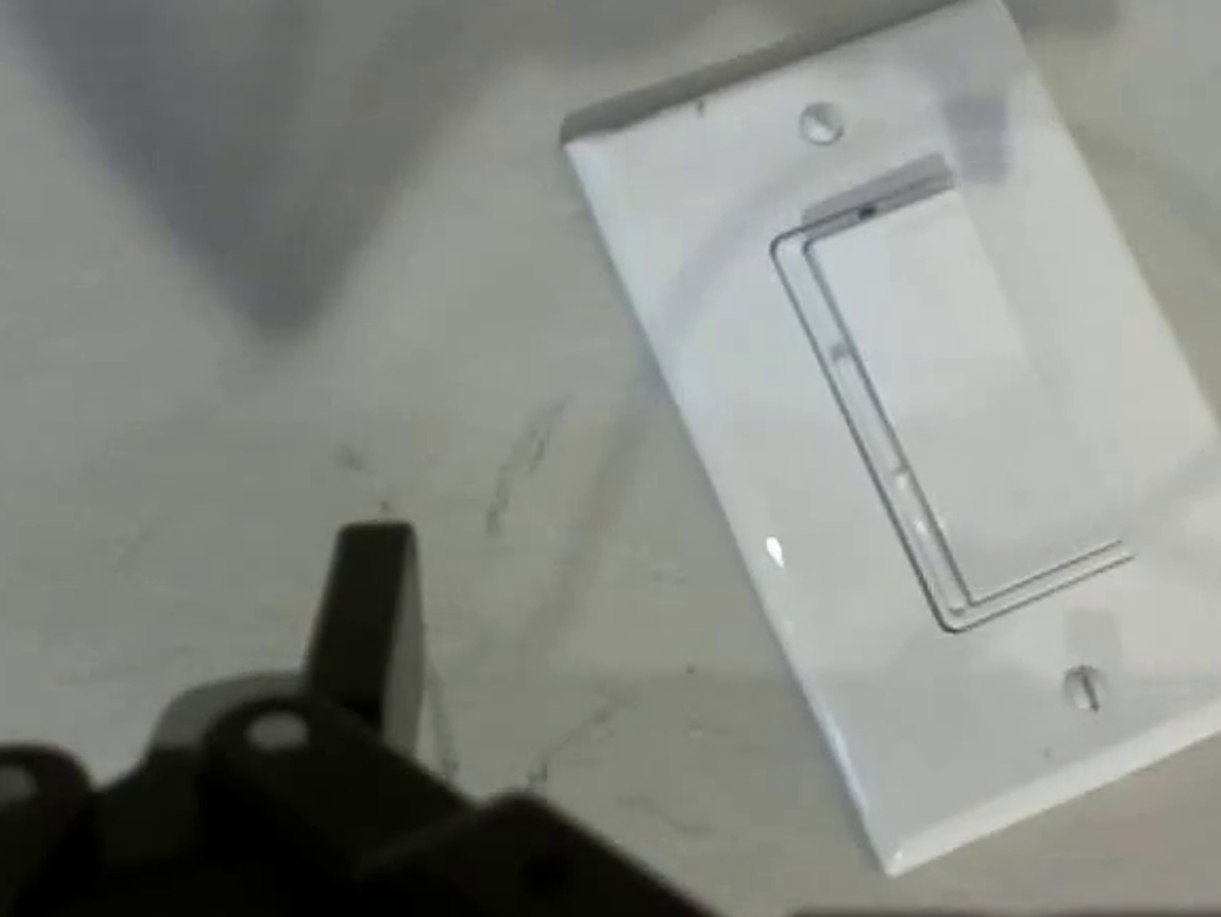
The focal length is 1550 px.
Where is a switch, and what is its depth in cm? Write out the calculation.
Location: (928, 425)
Edges: (785, 46), (1112, 782)
Apparent size = √((1112 - 785)² + (782 - 46)²) = 805 px
Real size ≈ 12.4 cm
Depth = focal length × real size / apparent size = 1550 × 12.4 / 805 = 23.9 cm
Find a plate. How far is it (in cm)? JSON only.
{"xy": [738, 332], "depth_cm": 23.4}
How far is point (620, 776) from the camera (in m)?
0.225
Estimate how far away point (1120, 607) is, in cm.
23.1
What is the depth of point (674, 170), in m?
0.239
